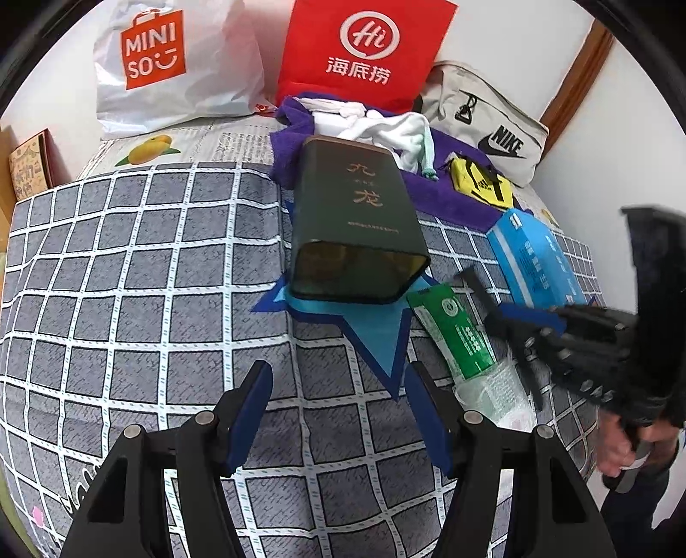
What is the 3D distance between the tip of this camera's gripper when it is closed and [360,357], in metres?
0.042

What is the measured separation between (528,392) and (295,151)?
296mm

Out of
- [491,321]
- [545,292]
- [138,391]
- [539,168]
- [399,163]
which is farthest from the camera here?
[539,168]

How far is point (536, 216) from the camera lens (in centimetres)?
39.3

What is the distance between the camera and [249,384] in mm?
92

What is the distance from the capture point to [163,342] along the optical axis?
0.454 feet

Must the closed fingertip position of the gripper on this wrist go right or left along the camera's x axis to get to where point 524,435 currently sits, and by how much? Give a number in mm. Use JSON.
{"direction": "right", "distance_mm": 63}

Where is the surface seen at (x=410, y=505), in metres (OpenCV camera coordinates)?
(0.045, 0.131, 0.124)

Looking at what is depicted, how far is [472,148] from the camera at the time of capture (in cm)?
37.3

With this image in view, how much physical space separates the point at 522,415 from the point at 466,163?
1.062ft

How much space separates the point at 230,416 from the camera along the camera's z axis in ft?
0.241

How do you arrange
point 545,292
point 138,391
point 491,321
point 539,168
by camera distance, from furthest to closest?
point 539,168 > point 545,292 > point 491,321 > point 138,391

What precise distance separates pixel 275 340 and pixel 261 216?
0.107m

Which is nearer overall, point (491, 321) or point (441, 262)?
point (491, 321)

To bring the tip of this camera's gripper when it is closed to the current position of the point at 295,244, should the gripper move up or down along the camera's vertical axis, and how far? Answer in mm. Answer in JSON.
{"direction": "up", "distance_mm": 65}

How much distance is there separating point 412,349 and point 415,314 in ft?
0.096

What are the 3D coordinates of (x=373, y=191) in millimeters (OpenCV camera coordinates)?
(22, -69, 161)

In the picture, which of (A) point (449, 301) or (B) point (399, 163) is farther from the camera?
(B) point (399, 163)

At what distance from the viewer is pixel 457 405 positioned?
0.078 m

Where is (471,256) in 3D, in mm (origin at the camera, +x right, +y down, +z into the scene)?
(143, -45, 256)

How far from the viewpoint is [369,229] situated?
0.143m

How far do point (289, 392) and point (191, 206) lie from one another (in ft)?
0.545

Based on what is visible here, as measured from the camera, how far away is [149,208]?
172 millimetres

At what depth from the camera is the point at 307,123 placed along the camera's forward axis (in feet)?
0.771

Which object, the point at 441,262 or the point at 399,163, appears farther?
the point at 399,163

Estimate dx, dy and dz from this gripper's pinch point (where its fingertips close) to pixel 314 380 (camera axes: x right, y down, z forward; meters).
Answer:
(-0.015, 0.015, 0.023)

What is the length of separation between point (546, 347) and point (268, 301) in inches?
7.08
